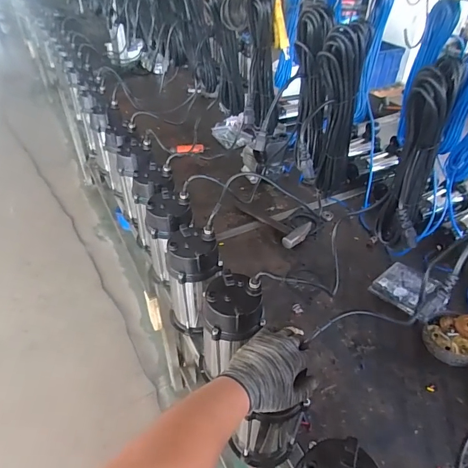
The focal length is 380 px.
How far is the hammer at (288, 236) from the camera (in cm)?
127.5
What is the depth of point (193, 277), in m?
0.83
